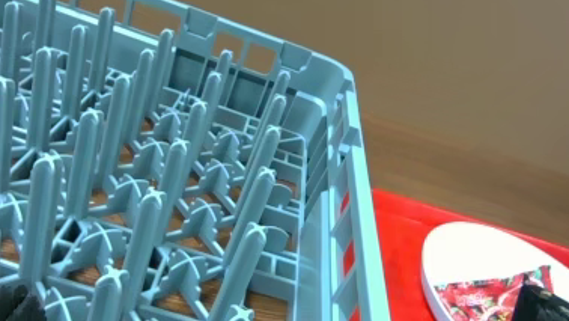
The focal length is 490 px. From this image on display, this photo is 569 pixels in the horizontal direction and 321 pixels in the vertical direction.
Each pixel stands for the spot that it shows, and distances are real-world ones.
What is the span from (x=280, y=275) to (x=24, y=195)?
0.175m

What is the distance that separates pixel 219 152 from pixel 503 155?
44.9 cm

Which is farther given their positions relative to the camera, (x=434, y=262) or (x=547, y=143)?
(x=547, y=143)

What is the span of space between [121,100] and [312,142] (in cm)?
19.0

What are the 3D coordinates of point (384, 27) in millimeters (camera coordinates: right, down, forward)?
(121, -161, 586)

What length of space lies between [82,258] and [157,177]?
3.99 inches

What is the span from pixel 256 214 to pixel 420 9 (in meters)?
0.395

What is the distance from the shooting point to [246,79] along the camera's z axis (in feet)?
1.550

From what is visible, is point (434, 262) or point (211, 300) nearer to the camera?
point (211, 300)

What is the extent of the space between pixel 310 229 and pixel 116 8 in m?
0.286

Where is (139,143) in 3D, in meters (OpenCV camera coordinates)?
(-0.116, -0.013, 0.390)

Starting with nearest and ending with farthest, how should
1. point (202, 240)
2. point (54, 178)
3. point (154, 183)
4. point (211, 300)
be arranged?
point (54, 178), point (211, 300), point (202, 240), point (154, 183)

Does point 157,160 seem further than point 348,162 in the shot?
Yes

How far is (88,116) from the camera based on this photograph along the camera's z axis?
0.270 m

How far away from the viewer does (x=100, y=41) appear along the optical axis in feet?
1.339

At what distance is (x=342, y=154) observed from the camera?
1.189 feet

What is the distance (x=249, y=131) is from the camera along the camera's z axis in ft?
1.539

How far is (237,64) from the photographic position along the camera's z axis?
46.2 centimetres

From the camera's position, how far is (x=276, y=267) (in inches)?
13.23

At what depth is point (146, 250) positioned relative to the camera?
9.63 inches

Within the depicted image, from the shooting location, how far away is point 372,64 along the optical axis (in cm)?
61.1

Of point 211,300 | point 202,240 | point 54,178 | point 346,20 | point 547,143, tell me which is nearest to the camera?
point 54,178

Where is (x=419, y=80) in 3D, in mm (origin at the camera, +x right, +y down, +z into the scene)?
(172, -102, 624)
